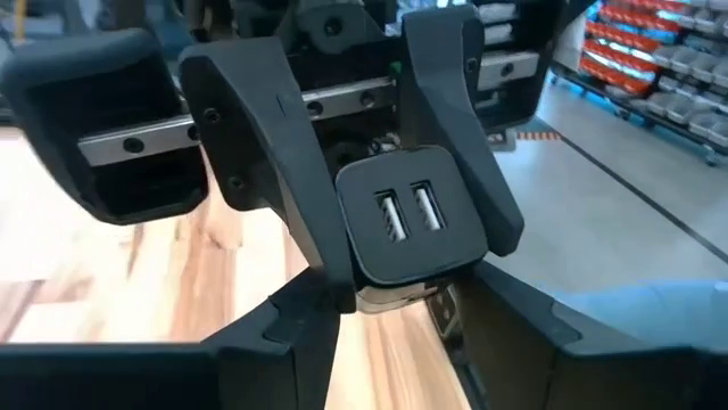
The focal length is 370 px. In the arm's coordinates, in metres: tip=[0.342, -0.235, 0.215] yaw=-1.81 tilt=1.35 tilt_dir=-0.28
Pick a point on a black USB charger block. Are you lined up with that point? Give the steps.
Black USB charger block: pixel (410, 228)
Going straight down, the gripper lands at: (401, 272)
Gap right in the picture ~ -0.005 m (as if seen from straight overhead; perspective puts the point's pixel right of the landing spot)
Gap up in the picture ~ -0.015 m (as if seen from straight overhead; perspective puts the point's pixel above the landing spot)
Picture right, in the arm's axes = (cos(yaw), sin(yaw)) = (cos(-1.81), sin(-1.81)) = (-0.237, -0.972)
Picture up, in the arm's axes = (-sin(yaw), cos(yaw)) = (0.972, -0.237)
Move = gap right * picture right + gap up * picture up = -0.005 * (-0.237, -0.972) + (-0.015) * (0.972, -0.237) = (-0.013, 0.008) m
Goal = tip + move = (0.342, -0.235) + (-0.013, 0.008) = (0.329, -0.227) m
Length of the move = sqrt((-0.013)**2 + 0.008**2) = 0.015 m
Lined up (within 0.02 m)? 0.015 < 0.02, so yes
